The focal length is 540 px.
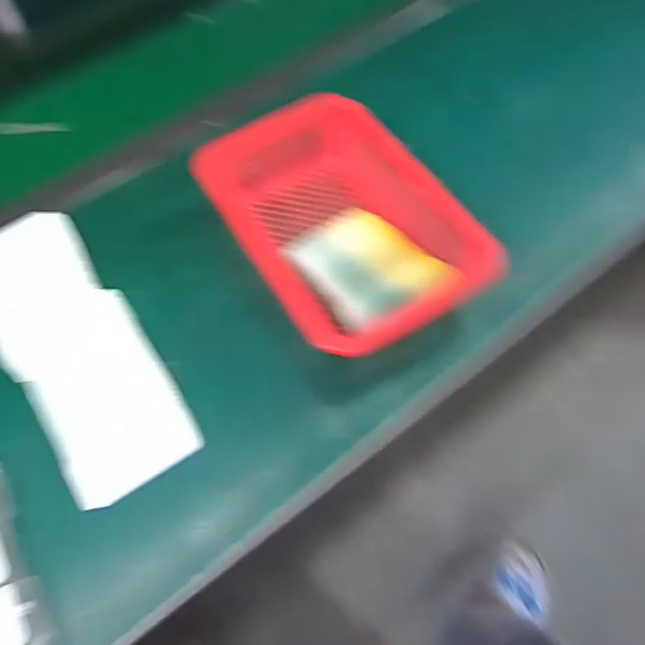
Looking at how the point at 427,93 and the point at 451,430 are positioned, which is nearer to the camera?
the point at 427,93

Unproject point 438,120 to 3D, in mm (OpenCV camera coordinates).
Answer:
(210, -366, 957)

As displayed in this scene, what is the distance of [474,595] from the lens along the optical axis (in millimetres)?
1153

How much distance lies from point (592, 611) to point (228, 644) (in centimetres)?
115.2

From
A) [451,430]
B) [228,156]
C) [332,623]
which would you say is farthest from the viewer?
[451,430]

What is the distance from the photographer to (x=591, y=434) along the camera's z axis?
120.4 centimetres

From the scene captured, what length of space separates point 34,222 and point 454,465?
0.99 metres

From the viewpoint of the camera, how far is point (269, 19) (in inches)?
46.50

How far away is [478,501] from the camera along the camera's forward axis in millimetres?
1218

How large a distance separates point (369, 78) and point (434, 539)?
942 millimetres

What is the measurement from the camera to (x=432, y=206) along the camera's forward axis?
1.452ft

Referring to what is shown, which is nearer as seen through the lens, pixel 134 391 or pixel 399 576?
pixel 134 391

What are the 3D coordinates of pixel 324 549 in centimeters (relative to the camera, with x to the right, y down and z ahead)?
(-0.1, 49.5, 128.3)

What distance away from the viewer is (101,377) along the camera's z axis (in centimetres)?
41.9

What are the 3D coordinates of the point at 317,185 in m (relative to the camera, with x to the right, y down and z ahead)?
(-0.005, -0.128, 0.489)

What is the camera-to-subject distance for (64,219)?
1.579ft

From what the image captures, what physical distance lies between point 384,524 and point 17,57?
4.501 ft

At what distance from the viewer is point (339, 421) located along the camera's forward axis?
468 mm

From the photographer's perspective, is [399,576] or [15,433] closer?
[15,433]

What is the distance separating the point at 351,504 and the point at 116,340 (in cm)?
95.0

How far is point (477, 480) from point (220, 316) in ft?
2.98

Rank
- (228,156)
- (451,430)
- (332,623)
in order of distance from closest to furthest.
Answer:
(228,156)
(332,623)
(451,430)

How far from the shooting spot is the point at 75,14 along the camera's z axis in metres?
1.19
